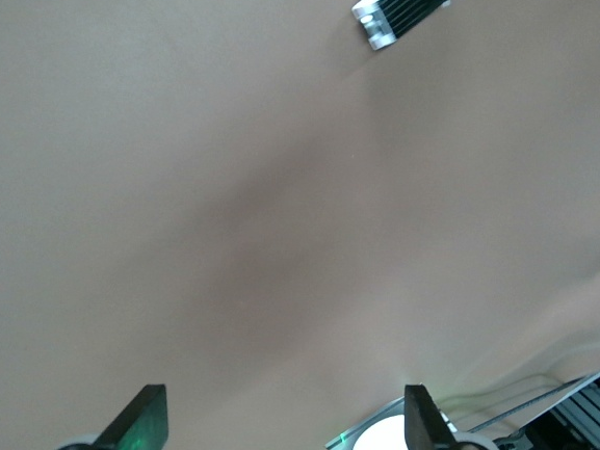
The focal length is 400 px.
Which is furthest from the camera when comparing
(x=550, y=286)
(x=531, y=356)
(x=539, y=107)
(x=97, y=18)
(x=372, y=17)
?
(x=531, y=356)

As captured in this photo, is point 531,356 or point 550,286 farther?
point 531,356

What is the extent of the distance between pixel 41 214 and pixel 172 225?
5.40 inches

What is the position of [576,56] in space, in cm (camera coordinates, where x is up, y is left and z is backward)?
(21.4, -35.1, -50.4)

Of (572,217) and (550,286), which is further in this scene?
(550,286)

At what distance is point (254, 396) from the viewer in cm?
59.4

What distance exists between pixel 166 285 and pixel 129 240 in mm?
72

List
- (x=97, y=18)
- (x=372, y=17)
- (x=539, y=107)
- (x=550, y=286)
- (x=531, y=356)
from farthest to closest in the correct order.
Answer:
1. (x=531, y=356)
2. (x=550, y=286)
3. (x=539, y=107)
4. (x=372, y=17)
5. (x=97, y=18)

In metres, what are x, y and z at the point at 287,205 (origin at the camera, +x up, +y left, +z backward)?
(0.024, 0.015, -0.499)

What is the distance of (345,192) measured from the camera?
1.667ft

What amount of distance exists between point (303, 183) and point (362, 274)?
15.9cm

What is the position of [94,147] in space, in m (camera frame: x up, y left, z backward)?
(0.082, 0.218, -0.433)

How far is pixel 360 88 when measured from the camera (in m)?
0.466

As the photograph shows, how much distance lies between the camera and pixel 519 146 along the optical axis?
21.00 inches

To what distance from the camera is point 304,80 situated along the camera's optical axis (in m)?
0.451

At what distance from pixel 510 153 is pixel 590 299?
1.101 feet

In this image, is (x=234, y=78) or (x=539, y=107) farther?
(x=539, y=107)

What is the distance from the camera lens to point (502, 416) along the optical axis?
2.426ft

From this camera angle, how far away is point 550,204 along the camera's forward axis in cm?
57.7

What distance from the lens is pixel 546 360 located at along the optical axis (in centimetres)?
70.3

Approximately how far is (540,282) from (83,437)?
2.366ft

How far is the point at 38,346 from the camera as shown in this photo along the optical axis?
1.638ft

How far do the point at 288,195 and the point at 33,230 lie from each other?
0.941ft
